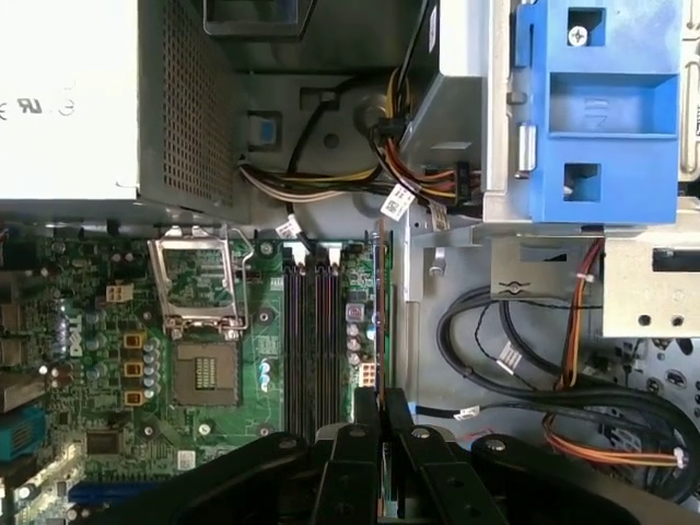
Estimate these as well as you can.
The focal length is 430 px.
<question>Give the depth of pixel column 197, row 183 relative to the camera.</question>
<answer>Approx. 0.184 metres</answer>
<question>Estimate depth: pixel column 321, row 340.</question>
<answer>Approx. 0.270 metres</answer>
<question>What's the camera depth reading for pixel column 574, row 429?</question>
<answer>Approx. 0.289 metres</answer>
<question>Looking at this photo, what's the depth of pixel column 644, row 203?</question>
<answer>Approx. 0.121 metres</answer>
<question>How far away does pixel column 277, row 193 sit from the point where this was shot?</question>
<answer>Approx. 0.265 metres</answer>
